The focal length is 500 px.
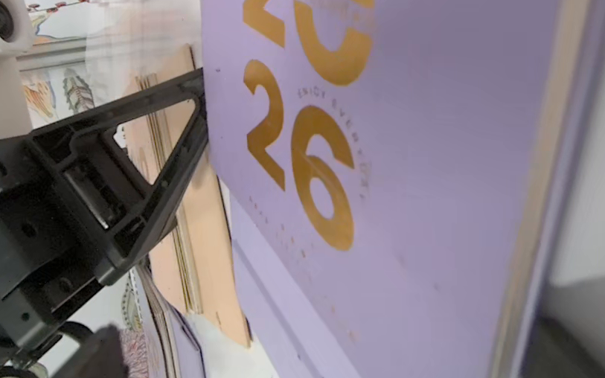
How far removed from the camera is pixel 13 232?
185 millimetres

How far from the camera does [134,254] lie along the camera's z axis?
21.2cm

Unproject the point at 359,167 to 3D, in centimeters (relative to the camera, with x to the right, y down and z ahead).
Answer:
(1.4, -0.6, 12.3)

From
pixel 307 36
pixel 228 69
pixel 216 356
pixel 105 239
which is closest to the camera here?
pixel 307 36

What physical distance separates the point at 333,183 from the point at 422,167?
38 millimetres

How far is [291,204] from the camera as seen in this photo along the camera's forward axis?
0.552 ft

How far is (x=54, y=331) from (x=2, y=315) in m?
0.018

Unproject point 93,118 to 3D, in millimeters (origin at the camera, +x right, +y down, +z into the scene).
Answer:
(-86, -28, 207)

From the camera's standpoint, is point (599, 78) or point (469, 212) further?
point (469, 212)

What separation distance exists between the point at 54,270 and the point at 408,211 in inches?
5.88

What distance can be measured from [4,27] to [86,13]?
0.548m

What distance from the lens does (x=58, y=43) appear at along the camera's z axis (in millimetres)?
766

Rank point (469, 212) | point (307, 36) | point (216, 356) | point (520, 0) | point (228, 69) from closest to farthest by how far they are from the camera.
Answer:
point (520, 0) → point (469, 212) → point (307, 36) → point (228, 69) → point (216, 356)

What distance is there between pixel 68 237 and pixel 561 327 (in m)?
0.176

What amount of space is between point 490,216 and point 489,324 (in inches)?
0.87

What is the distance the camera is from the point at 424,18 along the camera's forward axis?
0.088 m

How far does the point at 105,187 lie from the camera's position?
21.4 cm

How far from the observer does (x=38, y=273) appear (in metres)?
0.195

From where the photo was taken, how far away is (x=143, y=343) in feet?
2.627

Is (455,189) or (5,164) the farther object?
(5,164)

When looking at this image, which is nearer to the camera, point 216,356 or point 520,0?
point 520,0

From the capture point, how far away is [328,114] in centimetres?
12.8

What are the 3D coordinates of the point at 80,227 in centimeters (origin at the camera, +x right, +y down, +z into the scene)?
(-8.7, 1.2, 20.7)
